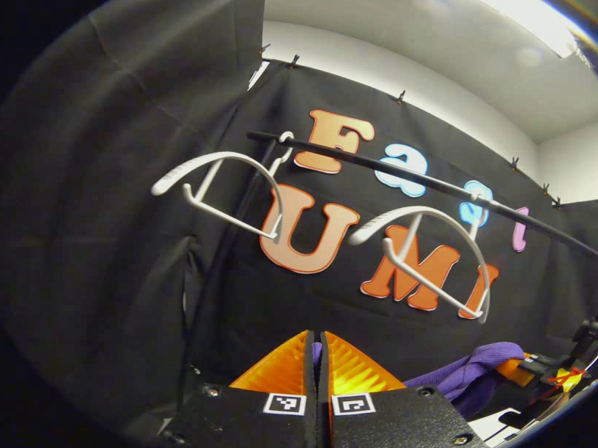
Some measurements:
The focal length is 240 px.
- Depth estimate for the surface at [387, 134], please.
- approx. 0.831 metres
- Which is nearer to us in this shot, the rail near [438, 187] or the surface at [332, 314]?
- the rail near [438, 187]
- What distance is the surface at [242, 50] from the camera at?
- approx. 0.628 metres
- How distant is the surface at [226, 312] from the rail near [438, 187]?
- approx. 0.881 metres
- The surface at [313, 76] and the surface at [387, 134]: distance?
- approx. 0.472 metres
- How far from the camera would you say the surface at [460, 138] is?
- approx. 0.845 metres
